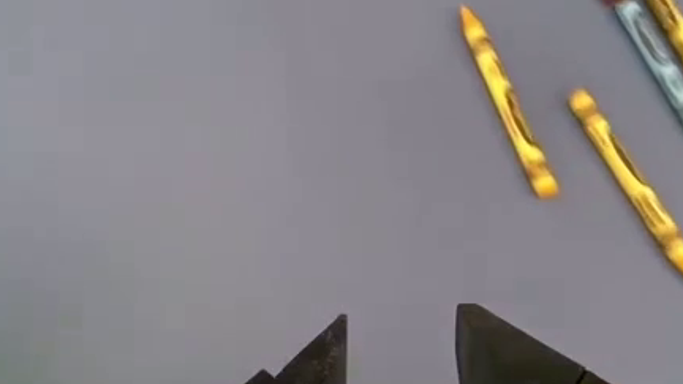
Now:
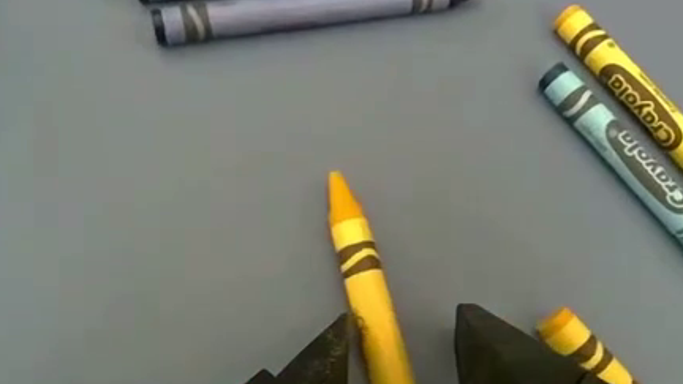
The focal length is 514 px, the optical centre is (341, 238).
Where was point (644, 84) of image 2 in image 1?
out of view
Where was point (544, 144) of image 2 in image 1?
[597, 19]
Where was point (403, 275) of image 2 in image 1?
[507, 62]
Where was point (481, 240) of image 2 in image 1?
[550, 56]
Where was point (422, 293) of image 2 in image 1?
[515, 71]
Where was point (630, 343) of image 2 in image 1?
[616, 120]
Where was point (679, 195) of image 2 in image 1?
[664, 54]
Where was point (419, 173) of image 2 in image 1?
[525, 18]
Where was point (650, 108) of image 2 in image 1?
[663, 10]
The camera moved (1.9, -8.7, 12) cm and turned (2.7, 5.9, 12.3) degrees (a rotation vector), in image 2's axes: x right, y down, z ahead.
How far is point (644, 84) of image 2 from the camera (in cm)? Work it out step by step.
In image 1: out of view, so can't triangulate
Depth ~ 13.4 cm
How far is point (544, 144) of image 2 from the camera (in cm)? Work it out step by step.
In image 1: (597, 19)
Lens distortion: small
With the camera's turn undone = (597, 19) rotated by (-2.7, -5.9, -12.3) degrees = (484, 14)
Disparity in y = 14 - 144 = -130 px
Pixels from centre = 14 - 238 = -224 px
Depth = (focal length * move down - pixels from centre * move ahead) / disparity = (514 * (-8.7) - (-224) * 12) / (-130) = (-4471.8 - (-2688)) / (-130) = -1783.8 / (-130) = 13.7 cm
